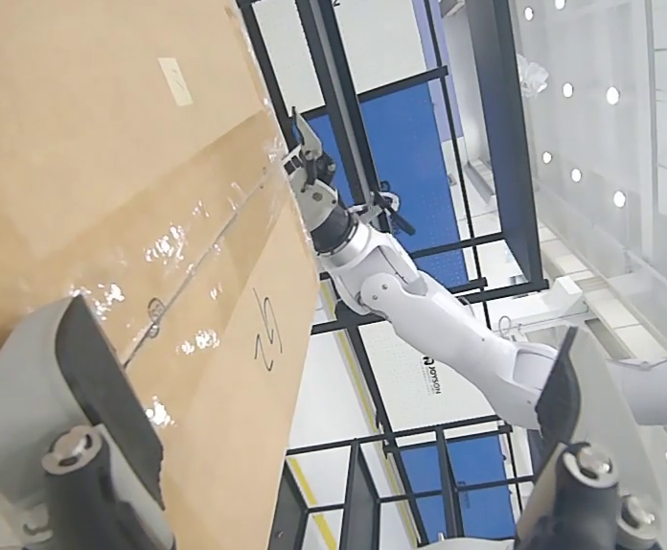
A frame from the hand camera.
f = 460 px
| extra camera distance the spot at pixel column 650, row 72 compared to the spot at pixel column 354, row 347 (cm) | 131 |
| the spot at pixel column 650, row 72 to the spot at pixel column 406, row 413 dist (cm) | 433 |
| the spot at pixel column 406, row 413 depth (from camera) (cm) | 368 |
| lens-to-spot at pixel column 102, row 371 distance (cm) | 9 |
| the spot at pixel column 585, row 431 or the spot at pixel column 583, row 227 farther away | spot at pixel column 583, row 227 |
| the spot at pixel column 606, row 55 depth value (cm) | 511 |
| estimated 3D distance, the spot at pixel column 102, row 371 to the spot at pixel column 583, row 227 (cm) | 656 |
